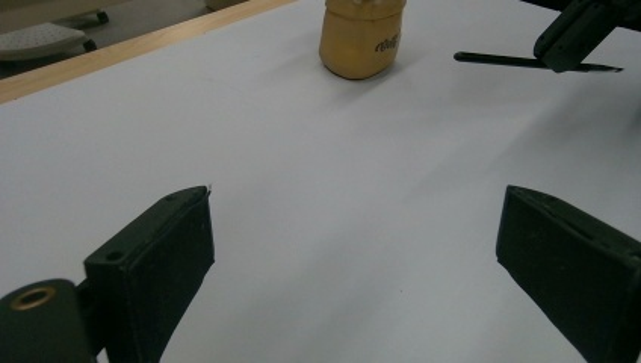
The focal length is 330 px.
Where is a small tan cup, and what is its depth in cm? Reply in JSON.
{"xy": [362, 24], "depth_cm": 29.3}
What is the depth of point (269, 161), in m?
0.258
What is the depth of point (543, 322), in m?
0.177
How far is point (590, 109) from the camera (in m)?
0.304
